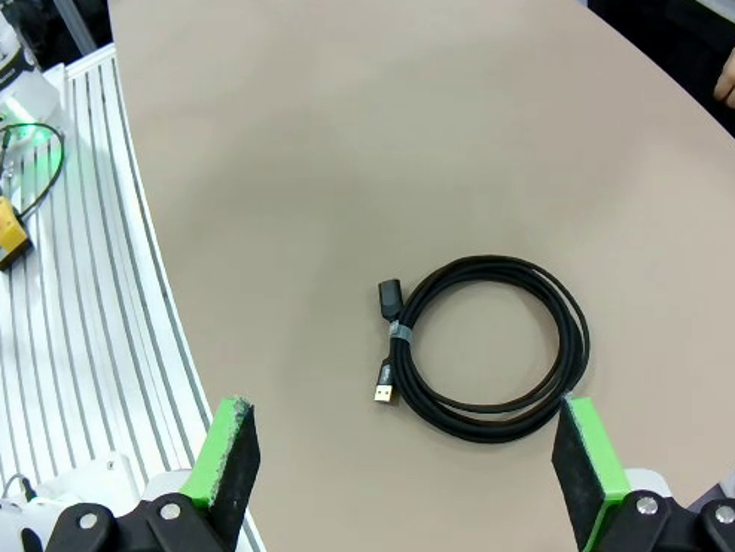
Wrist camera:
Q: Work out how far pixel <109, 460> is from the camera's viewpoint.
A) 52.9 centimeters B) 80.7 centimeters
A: A
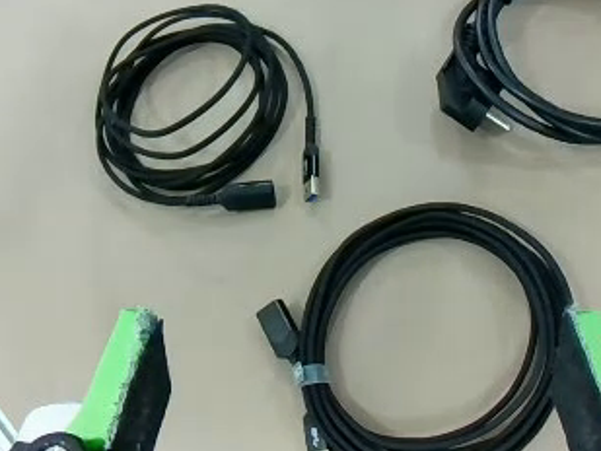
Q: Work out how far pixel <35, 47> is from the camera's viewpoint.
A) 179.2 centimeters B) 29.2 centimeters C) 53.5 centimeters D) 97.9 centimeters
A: C
